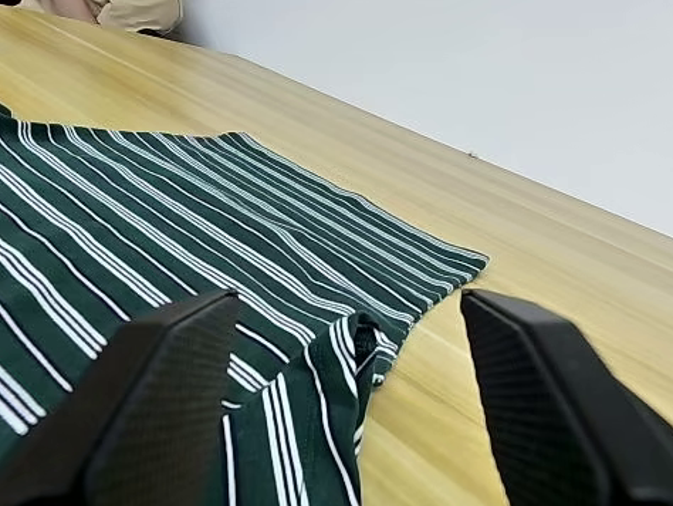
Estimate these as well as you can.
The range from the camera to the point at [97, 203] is eleven inches.
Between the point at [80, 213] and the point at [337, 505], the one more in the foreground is the point at [337, 505].
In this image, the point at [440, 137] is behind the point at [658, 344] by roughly twenty-one inches.
